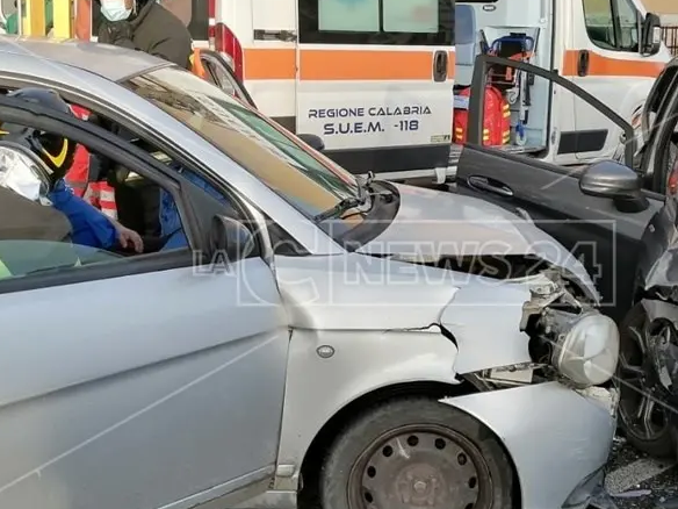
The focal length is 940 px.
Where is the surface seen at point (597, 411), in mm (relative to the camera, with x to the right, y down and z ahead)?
(807, 492, 2882)

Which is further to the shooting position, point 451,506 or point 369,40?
point 369,40

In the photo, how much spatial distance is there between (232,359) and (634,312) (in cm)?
196

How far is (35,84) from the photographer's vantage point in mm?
2805

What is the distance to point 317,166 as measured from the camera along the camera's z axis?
3.54 m

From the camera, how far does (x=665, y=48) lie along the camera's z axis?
33.1 ft

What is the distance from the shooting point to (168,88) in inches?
129

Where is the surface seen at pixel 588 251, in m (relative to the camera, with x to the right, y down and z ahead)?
(1.21, -0.01, 4.50)

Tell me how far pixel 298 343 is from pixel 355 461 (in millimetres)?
429

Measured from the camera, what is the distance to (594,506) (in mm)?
3370

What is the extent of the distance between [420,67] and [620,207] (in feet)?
12.6

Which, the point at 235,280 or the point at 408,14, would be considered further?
the point at 408,14

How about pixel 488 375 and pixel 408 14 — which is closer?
pixel 488 375

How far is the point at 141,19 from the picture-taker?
221 inches

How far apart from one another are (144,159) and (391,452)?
3.73 feet

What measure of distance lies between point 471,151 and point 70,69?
2901mm

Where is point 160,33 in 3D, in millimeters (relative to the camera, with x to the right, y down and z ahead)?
(-1039, -1297, 5637)

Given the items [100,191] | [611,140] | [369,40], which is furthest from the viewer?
[611,140]

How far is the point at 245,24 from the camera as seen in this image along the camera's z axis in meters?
6.92

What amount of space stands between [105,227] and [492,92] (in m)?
6.55

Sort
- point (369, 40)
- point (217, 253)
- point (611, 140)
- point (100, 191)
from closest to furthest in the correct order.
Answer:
1. point (217, 253)
2. point (100, 191)
3. point (369, 40)
4. point (611, 140)

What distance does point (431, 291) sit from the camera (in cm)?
277

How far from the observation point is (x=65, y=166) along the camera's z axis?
3.06m
